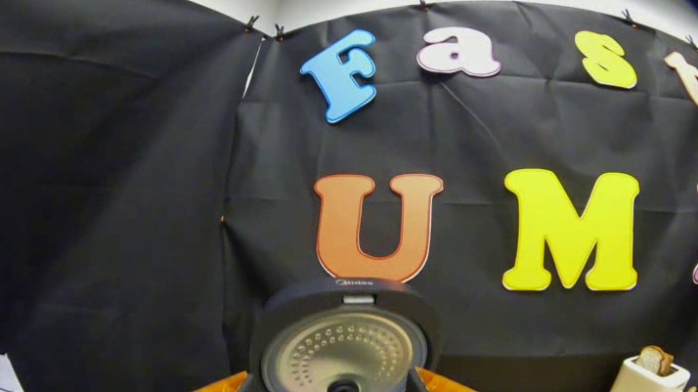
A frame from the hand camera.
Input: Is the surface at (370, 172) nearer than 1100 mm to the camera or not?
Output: yep
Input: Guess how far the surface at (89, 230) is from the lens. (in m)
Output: 0.553 m
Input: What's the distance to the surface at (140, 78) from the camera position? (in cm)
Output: 64.7 cm
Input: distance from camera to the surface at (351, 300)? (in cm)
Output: 26.4 cm
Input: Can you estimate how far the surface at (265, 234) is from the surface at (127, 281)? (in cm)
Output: 38.8 cm
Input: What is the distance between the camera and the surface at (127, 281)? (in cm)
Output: 59.4 cm
